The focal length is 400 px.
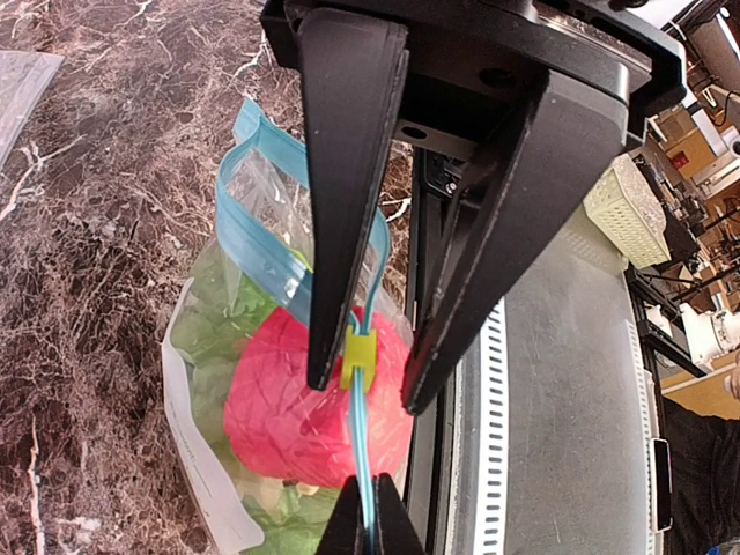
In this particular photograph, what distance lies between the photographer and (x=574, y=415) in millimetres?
398

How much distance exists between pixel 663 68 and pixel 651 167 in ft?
12.369

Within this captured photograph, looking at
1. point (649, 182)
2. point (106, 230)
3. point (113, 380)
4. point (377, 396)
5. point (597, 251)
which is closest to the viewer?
point (377, 396)

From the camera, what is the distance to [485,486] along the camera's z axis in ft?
0.983

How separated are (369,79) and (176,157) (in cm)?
28.3

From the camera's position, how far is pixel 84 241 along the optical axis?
229 mm

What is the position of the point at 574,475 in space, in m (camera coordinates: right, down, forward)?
(0.237, 0.217, 0.358)

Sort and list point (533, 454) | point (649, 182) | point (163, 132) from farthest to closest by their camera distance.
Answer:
point (649, 182) → point (533, 454) → point (163, 132)

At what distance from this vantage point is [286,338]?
0.111 metres

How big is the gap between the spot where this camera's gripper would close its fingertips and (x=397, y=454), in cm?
1.7

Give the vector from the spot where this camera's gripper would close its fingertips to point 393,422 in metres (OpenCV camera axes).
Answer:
(0.007, -0.014, 0.015)

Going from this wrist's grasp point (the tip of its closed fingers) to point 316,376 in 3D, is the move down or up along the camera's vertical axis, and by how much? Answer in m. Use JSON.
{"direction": "up", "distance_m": 0.033}

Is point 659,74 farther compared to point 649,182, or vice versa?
point 649,182

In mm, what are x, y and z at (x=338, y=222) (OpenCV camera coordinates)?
(-4, -11, 73)

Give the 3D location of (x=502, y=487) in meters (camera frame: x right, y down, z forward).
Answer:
(0.128, 0.186, 0.307)

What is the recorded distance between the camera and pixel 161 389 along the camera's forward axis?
219 mm

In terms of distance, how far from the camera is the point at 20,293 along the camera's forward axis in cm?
19.1

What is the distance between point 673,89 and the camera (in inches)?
2.48

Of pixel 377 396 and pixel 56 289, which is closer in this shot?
pixel 377 396

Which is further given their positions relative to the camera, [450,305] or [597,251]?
[597,251]

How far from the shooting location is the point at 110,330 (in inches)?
8.53

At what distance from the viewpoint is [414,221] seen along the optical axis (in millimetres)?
397

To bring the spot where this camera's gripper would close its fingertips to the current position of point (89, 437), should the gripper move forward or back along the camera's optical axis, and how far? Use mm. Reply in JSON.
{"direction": "forward", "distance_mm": 91}

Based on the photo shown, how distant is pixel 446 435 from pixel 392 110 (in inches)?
11.58

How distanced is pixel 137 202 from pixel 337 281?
0.251 meters
